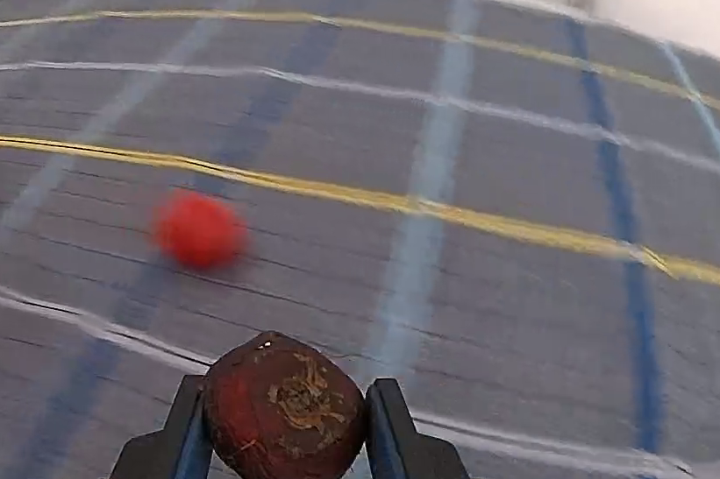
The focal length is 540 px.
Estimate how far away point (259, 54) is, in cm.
37.5
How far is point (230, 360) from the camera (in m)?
0.112
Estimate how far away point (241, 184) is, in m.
0.269
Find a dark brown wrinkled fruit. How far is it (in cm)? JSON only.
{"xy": [285, 417], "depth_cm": 10.1}
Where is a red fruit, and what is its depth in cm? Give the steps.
Position in the image: (197, 227)
Endpoints: (157, 217), (243, 246)
Span in pixels = sqrt((243 - 157)**2 + (246 - 217)**2) = 91 px
Physical span ~ 3.8 cm
Distance = focal length * physical span / span in pixels = 540 * 3.8 / 91 = 22.5 cm
